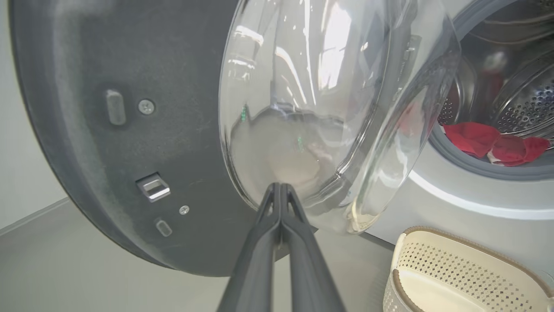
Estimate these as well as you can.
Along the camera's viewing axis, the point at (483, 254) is 44.5 cm out.
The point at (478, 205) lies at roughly 42.7 cm from the camera.
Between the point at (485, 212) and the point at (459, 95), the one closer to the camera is the point at (485, 212).
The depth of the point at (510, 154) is 39.3 cm.
